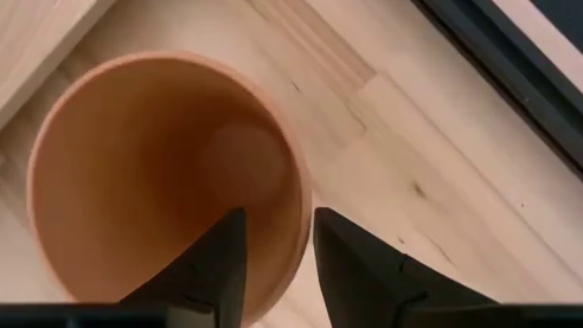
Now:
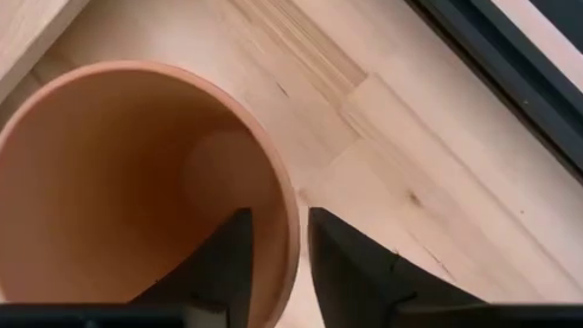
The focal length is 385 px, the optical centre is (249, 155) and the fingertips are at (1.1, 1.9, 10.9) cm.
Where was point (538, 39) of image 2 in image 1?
[539, 40]
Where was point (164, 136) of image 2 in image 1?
[186, 124]
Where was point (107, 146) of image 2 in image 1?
[137, 130]
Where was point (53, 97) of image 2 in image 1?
[83, 90]
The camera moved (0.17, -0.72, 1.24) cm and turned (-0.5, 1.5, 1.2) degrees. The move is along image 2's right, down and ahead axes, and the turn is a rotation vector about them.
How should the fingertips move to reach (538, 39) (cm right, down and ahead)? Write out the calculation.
Match in image 1: (539, 40)
Lens distortion: small
With the camera's turn undone = (539, 40) rotated by (0.5, -1.5, -1.2) degrees = (522, 33)
Shift in x = 522 - 538 = -16 px
Pixels from centre = 522 - 249 = 273 px
Depth = (focal length · move right - pixels from centre · move ahead) / shift = (385 · 0.17 - 273 · 1.24) / (-16) = (65.45 - 338.52) / (-16) = -273.07 / (-16) = 17.1 cm
Right of the camera ≈ 13.0 cm
Down from the camera ≈ -5.2 cm
From the fingertips = (right, down, depth) - fingertips = (13.0, -5.2, 17.1) - (1.1, 1.9, 10.9) = (11.9, -7.1, 6.2) cm
Would closing now pinch that exact spot? no
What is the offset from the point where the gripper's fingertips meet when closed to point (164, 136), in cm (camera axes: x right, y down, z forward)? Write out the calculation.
Match in image 1: (186, 124)
Lens distortion: small
With the camera's turn undone = (186, 124) rotated by (0.5, -1.5, -1.2) degrees = (175, 122)
Shift in y = 122 - 136 = -14 px
Pixels from centre = 122 - 155 = -33 px
Depth = (focal length · move down - pixels from centre · move ahead) / shift = (385 · (-0.72) - (-33) · 1.24) / (-14) = (-277.2 - (-40.92)) / (-14) = -236.28 / (-14) = 16.9 cm
Right of the camera = (x - centre x) · depth / focal length = (164 - 249) · 16.9 / 385 = -3.7 cm
Down from the camera = (y - centre y) · depth / focal length = (136 - 155) · 16.9 / 385 = -0.8 cm
From the fingertips = (right, down, depth) - fingertips = (-3.7, -0.8, 16.9) - (1.1, 1.9, 10.9) = (-4.8, -2.7, 6.0) cm
Would closing now pinch that exact spot? no
